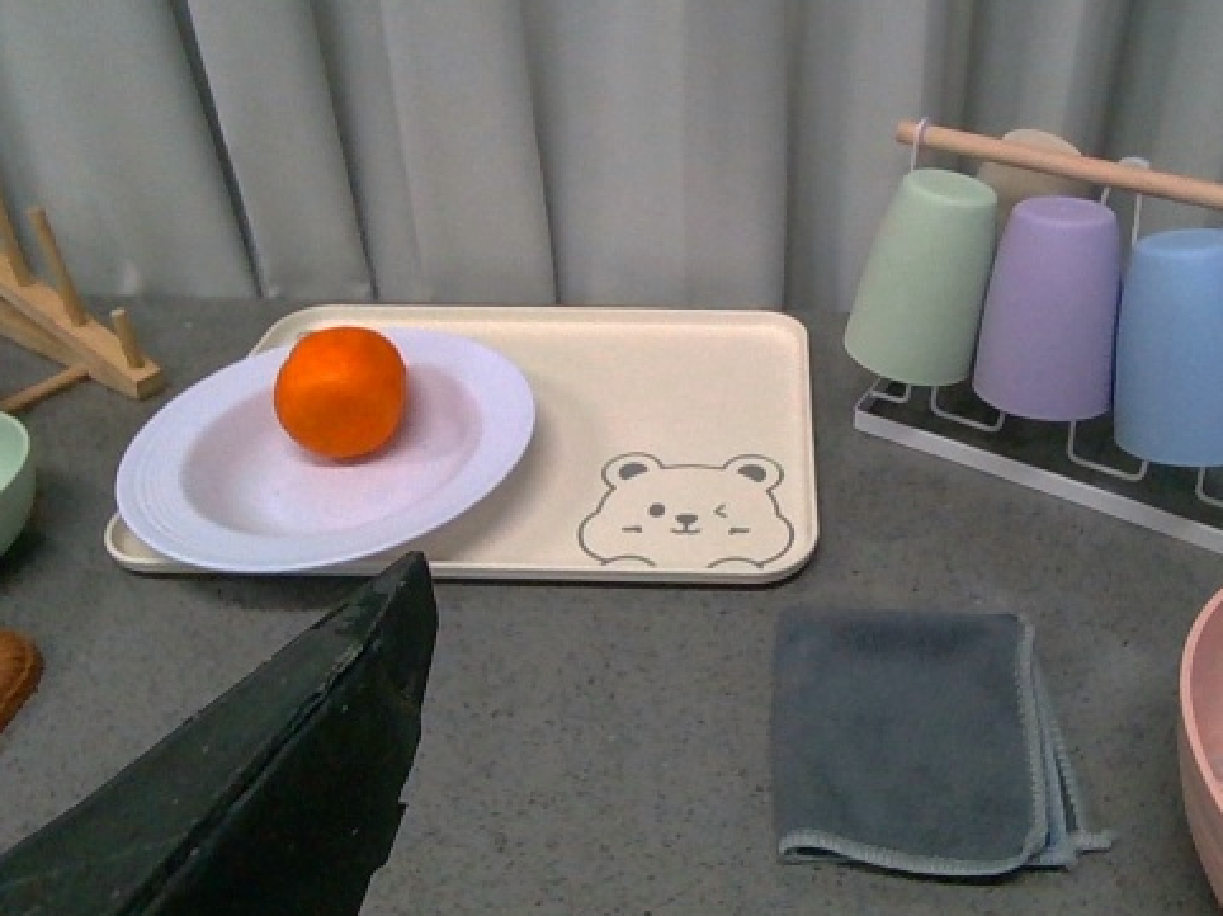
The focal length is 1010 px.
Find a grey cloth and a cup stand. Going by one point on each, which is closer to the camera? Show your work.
Grey cloth: at (912, 732), depth ≈ 43.6 cm
Cup stand: at (1044, 463), depth ≈ 60.3 cm
Depths: 43.6 < 60.3
Answer: grey cloth
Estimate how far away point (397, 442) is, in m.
0.626
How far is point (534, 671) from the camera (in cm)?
47.5
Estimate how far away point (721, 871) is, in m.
0.387
